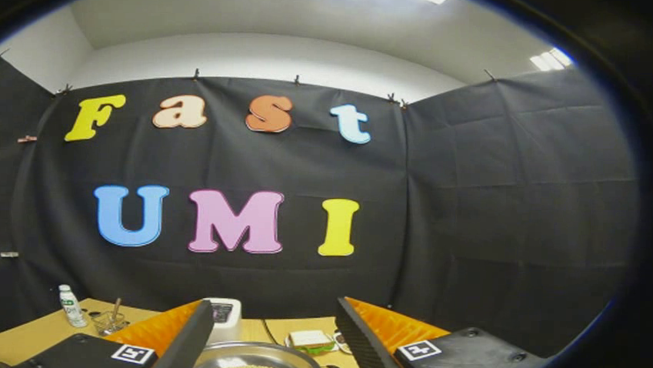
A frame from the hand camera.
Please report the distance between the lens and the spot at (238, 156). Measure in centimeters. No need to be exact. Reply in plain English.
The estimated depth of the spot at (238, 156) from the camera is 82 cm.
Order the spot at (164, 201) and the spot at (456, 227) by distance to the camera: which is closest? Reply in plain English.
For the spot at (164, 201) versus the spot at (456, 227), closer to the camera is the spot at (164, 201).
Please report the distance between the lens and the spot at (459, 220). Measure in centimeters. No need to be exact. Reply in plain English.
Along the camera's viewing axis, the spot at (459, 220) is 81 cm out.
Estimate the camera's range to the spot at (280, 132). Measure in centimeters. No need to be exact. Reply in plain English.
The picture puts the spot at (280, 132) at a depth of 90 cm.
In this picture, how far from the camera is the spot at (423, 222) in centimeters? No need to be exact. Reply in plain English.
The spot at (423, 222) is at a depth of 95 cm.
